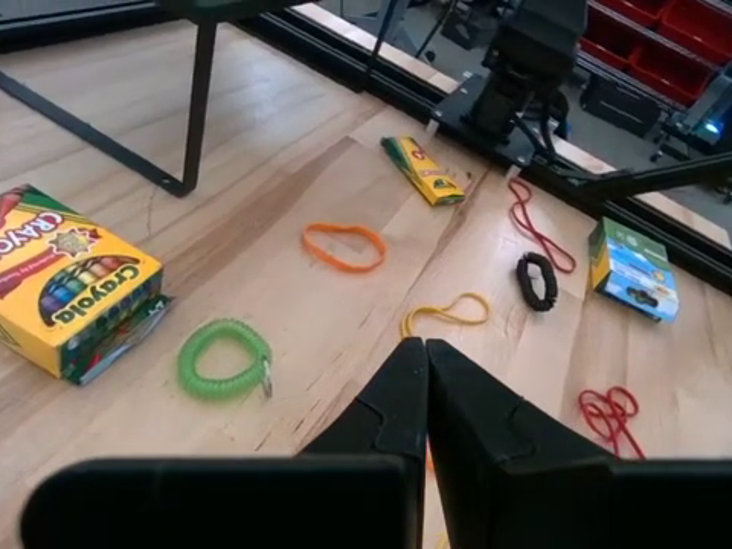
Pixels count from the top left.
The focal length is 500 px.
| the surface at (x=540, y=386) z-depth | 13.6 in |
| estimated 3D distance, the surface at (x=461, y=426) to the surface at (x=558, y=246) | 18.0 in |
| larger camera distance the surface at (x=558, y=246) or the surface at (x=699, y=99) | the surface at (x=699, y=99) |
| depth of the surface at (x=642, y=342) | 16.7 in |
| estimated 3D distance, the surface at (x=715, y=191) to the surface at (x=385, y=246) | 145.4 in |
